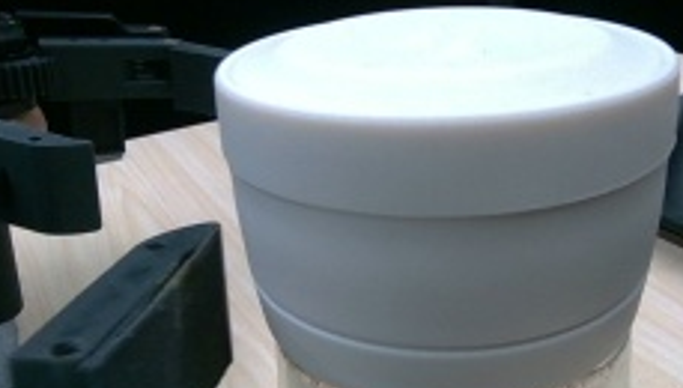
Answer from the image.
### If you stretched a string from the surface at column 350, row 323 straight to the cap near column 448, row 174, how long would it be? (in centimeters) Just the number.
1.8

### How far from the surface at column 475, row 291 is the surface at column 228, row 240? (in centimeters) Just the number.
27.5

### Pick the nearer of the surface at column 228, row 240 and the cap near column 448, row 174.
cap near column 448, row 174

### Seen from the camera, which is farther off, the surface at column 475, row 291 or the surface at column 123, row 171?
surface at column 123, row 171

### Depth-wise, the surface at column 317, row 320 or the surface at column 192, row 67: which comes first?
surface at column 317, row 320

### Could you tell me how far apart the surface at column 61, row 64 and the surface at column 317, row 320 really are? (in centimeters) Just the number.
21.6

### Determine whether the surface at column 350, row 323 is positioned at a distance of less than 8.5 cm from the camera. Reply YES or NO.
YES.

